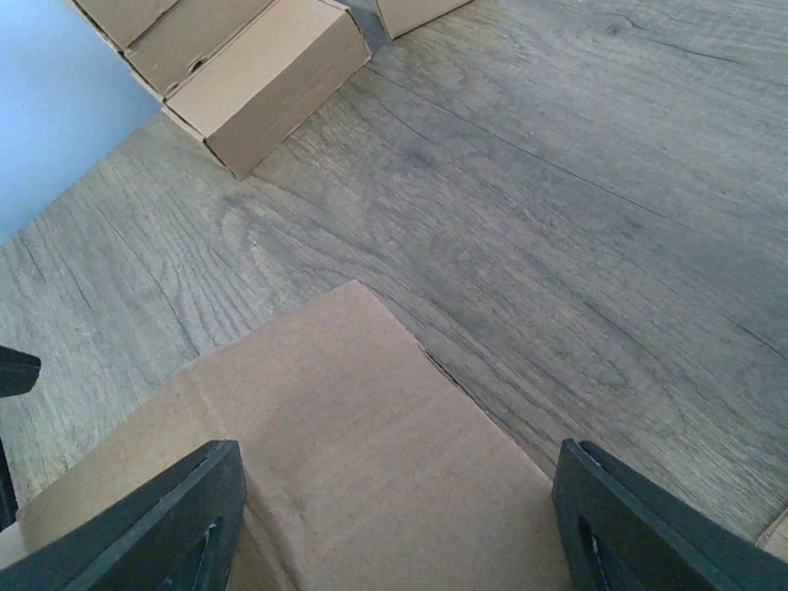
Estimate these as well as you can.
You're looking through the wrist camera. How would you move to aim straight at the box at (250, 97)? Roughly is fine.
Answer:
Left by 13 centimetres, up by 5 centimetres
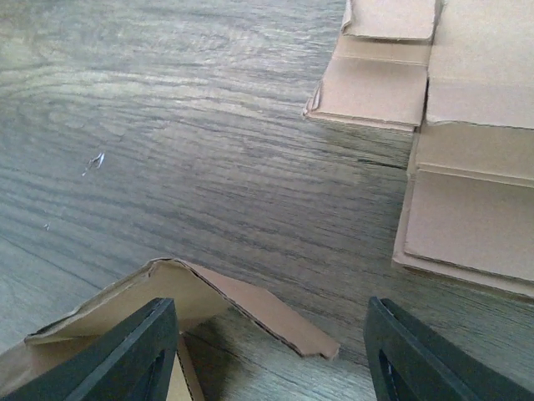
You're looking through the wrist camera. How would you move to aim straight at the paper box at (371, 85)? Roughly is fine.
Answer:
Right by 6 centimetres, up by 5 centimetres
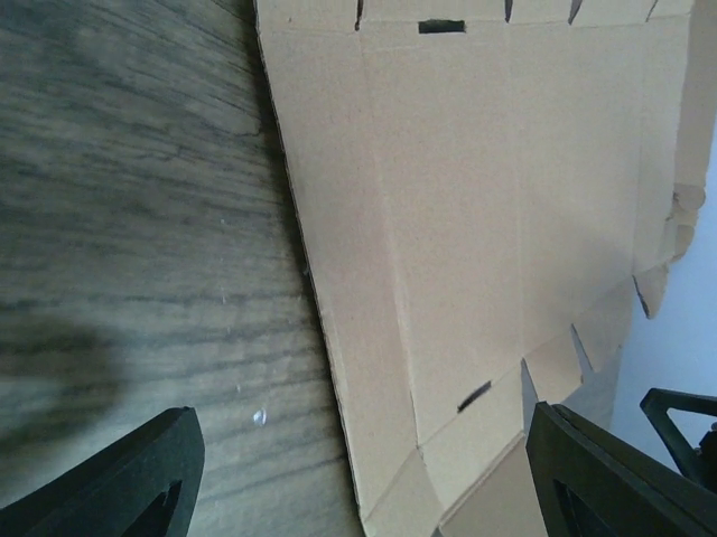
You're looking through the wrist camera. How would you move to aim straight at the paper box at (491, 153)? Roughly is fine.
Answer:
Right by 6 centimetres, up by 3 centimetres
